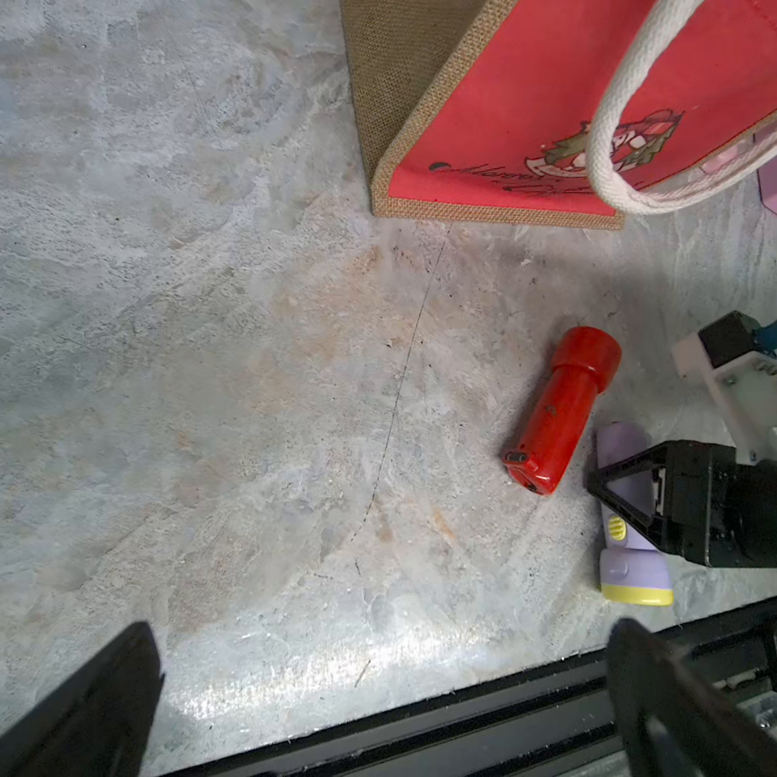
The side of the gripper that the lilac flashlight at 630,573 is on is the right.
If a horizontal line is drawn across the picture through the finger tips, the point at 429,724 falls below it.
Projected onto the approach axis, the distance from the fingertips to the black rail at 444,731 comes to 10.3 cm.
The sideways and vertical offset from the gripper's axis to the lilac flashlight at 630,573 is 17.4 cm right and 17.4 cm down.
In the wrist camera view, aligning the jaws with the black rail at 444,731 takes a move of 4.1 cm right and 23.4 cm down.
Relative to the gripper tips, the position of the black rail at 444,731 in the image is lower.
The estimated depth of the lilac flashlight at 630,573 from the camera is 32.1 cm.
